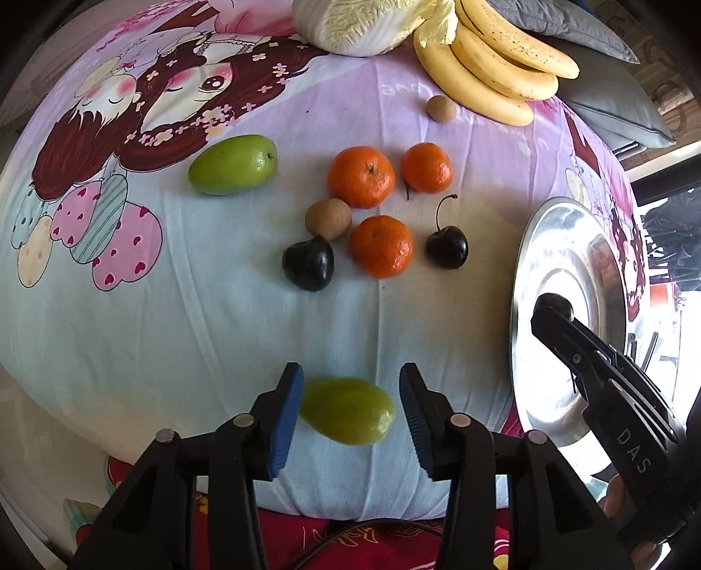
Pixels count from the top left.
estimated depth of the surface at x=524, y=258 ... 0.15 meters
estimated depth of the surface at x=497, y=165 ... 0.19 meters
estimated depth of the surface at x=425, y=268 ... 0.17 meters
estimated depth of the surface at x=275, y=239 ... 0.15 meters
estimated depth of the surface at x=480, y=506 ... 0.04 meters
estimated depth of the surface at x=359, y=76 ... 0.17 meters
